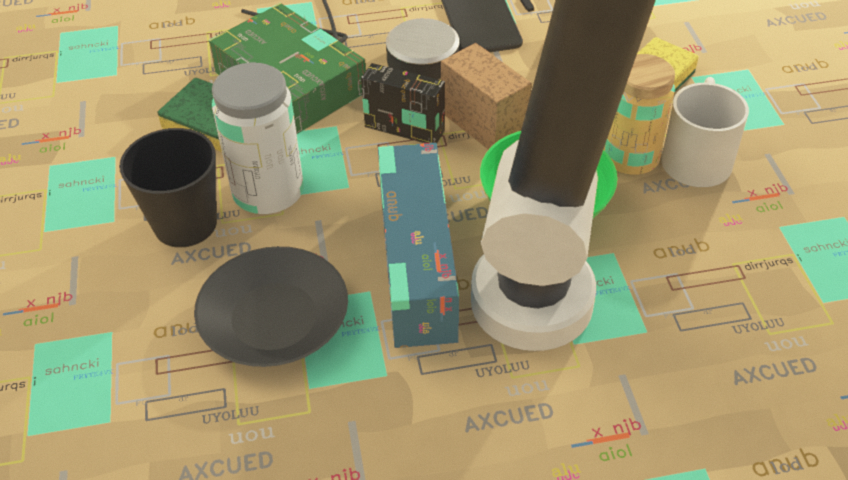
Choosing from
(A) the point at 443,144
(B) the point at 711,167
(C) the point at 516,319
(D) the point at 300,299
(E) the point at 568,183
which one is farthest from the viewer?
(A) the point at 443,144

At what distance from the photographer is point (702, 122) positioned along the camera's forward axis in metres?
1.084

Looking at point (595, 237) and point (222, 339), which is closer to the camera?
point (222, 339)

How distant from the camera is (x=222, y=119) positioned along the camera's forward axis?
95.1 centimetres

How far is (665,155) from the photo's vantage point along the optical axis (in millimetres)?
1066

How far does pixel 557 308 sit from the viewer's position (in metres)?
0.908

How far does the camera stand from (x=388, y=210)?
946 mm

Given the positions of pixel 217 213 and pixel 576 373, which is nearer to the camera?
pixel 576 373

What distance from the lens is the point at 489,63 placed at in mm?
1082

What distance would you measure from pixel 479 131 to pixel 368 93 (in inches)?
4.95

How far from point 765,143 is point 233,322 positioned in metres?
0.596

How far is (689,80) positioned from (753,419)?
0.455 m

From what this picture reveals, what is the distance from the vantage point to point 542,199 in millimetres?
805

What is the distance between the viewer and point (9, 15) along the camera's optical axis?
1.280 meters

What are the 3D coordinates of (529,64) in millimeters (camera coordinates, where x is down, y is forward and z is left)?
(-206, 1197, -124)

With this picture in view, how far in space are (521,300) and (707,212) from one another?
0.252 metres

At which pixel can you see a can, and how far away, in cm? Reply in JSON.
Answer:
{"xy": [421, 46], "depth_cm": 116.7}

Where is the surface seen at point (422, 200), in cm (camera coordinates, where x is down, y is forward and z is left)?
(-3.7, 95.4, 0.1)

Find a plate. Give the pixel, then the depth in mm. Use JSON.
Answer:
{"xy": [271, 306], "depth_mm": 954}
